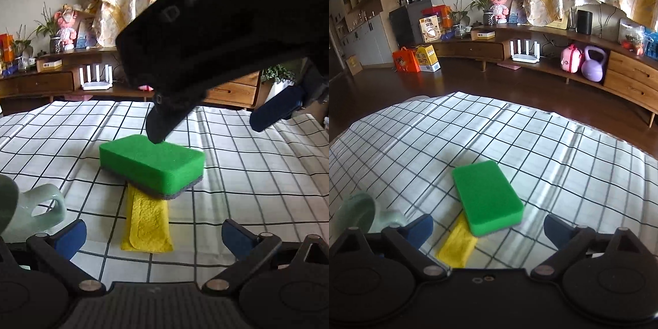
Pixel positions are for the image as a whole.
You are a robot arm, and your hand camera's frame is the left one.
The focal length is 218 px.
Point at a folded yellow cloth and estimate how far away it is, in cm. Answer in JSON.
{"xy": [149, 226], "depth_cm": 17.4}
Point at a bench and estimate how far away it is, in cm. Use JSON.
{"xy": [258, 179], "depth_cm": 24.9}
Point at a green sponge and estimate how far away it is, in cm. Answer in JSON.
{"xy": [153, 164], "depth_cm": 19.3}
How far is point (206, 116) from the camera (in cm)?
39.4
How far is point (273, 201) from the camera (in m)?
0.22
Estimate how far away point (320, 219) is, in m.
0.19
